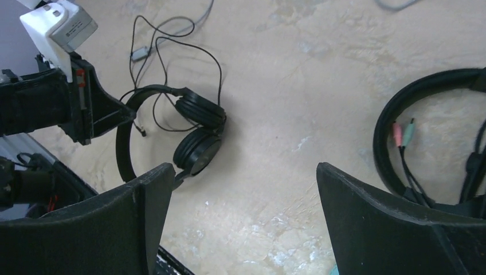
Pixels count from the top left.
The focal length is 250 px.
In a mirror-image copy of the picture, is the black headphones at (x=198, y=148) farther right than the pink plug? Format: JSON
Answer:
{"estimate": "yes"}
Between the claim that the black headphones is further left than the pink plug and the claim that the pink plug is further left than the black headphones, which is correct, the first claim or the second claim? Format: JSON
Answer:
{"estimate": "the first claim"}
